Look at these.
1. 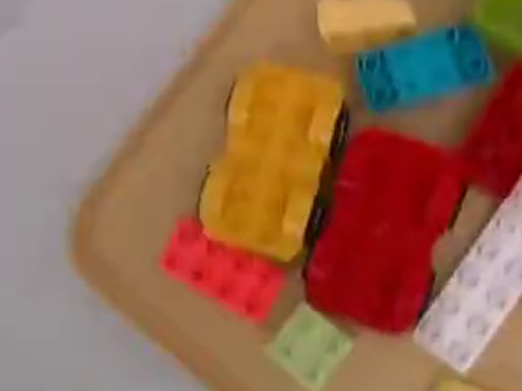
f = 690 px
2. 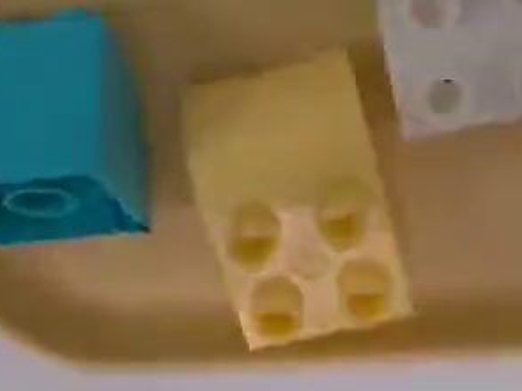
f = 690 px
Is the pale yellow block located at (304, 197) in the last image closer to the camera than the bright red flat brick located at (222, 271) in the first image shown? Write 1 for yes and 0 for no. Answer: 1
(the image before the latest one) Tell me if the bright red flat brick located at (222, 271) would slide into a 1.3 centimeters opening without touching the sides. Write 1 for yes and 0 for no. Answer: 0
